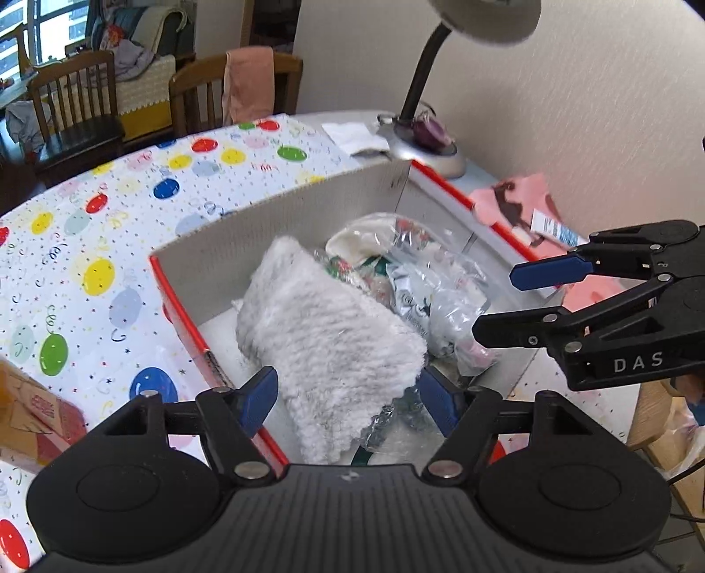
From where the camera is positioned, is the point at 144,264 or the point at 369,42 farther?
the point at 369,42

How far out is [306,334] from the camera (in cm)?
19.9

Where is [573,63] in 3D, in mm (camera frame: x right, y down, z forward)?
(409, -421, 382)

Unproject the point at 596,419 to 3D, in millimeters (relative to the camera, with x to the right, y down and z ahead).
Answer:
(293, 148, 289)

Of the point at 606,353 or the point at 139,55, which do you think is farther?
the point at 139,55

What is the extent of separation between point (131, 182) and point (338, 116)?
41.9 cm

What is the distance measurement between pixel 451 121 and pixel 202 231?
65.2 cm

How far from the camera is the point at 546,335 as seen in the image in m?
0.126

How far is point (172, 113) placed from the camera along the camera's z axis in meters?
0.715

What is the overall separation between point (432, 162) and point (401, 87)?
1.112 ft

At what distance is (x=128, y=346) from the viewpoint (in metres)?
0.252

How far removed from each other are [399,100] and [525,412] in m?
0.825

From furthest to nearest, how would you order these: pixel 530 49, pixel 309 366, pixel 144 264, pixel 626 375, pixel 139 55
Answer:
1. pixel 139 55
2. pixel 530 49
3. pixel 144 264
4. pixel 309 366
5. pixel 626 375

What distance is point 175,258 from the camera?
8.21 inches

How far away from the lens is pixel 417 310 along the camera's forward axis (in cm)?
26.2

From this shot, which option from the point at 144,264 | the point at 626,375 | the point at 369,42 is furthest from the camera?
the point at 369,42

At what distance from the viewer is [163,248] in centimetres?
19.5

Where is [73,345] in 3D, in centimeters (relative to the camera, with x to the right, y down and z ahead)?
(-26.7, 5.0, 23.3)

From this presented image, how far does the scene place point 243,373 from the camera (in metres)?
0.265

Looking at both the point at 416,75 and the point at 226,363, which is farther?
the point at 416,75

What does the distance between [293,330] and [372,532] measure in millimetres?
161

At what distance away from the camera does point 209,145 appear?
45.8 centimetres

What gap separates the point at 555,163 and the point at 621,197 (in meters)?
0.151
